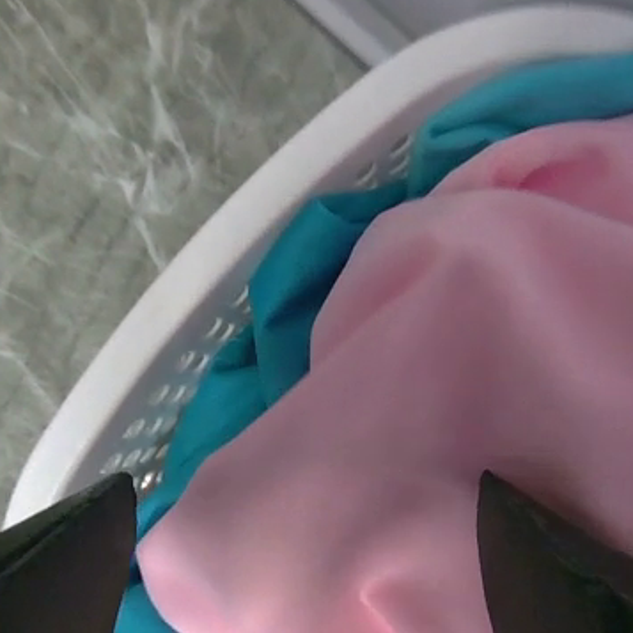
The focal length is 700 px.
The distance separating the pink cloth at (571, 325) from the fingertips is 6cm.
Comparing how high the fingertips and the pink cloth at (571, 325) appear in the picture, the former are lower.
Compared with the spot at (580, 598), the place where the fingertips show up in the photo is higher.
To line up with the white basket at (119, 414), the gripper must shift left.
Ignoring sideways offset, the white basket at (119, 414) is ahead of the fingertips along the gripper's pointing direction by 3cm.
